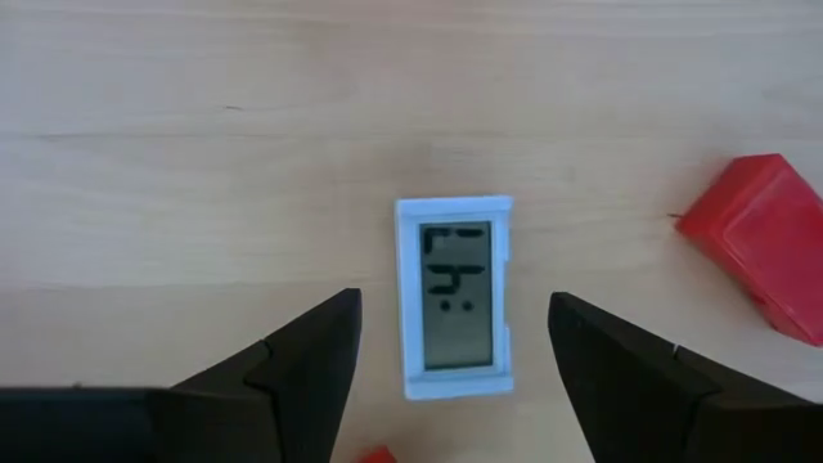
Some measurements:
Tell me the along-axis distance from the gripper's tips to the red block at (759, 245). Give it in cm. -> Around 3.2 centimeters to go.
